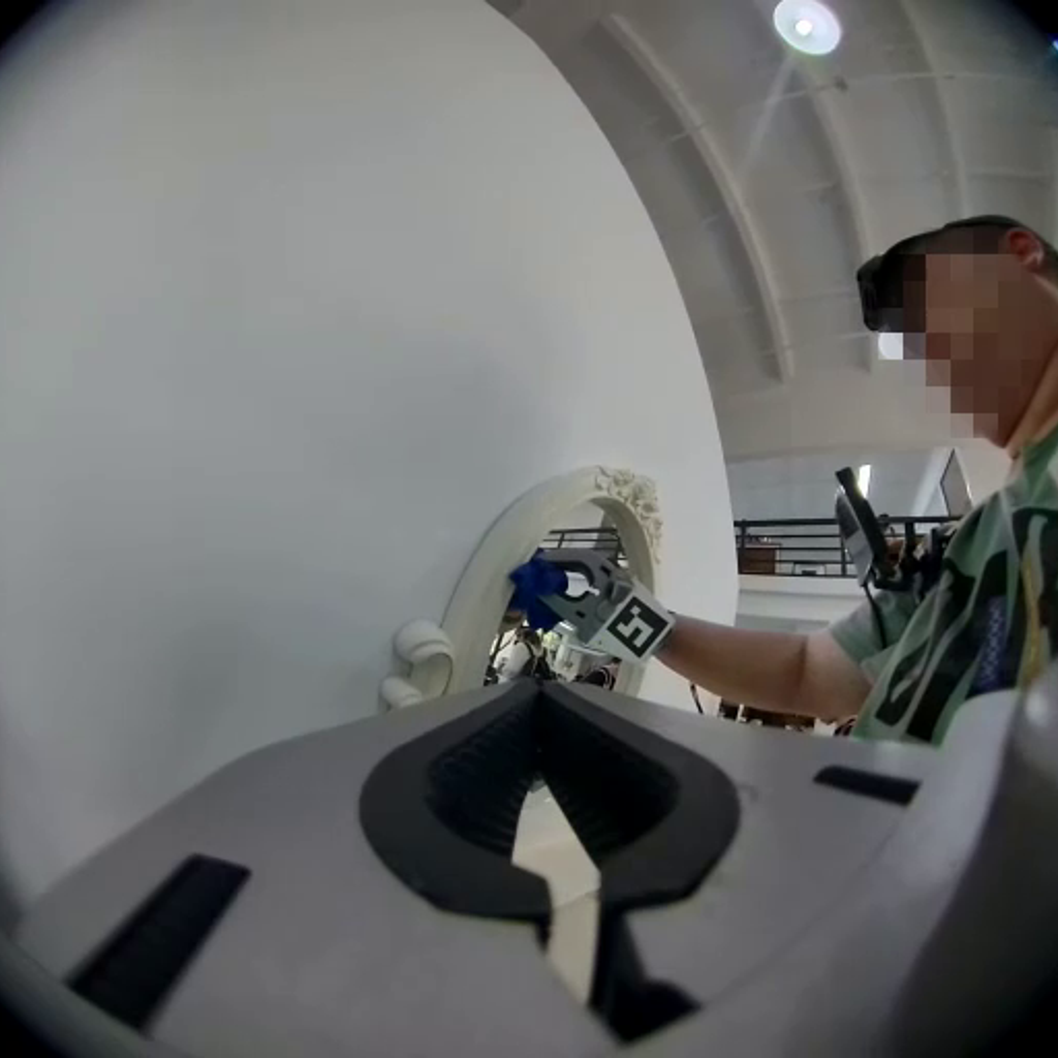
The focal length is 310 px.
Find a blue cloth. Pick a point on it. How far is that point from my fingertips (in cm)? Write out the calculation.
Where the fingertips would meet: pixel (558, 672), depth ≈ 11.0 cm
Blue cloth: pixel (538, 579), depth ≈ 38.8 cm
Forward = object depth - fingertip depth = 38.8 - 11.0 = 27.8 cm
Right of the fingertips ≈ -0.6 cm
Down from the fingertips ≈ 1.1 cm
Distance = sqrt(forward^2 + right^2 + down^2) = sqrt(27.8^2 + (-0.6)^2 + 1.1^2) = 27.8 cm
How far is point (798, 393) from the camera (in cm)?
371.5
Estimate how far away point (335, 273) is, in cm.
25.0
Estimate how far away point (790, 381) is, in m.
3.69
